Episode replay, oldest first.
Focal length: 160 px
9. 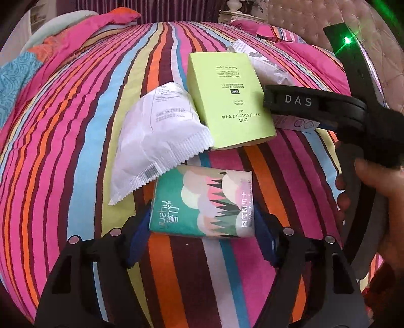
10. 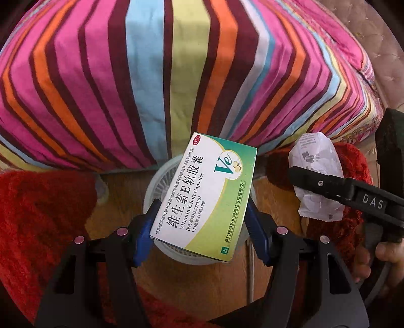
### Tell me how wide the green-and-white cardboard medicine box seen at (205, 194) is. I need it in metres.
0.049 m.

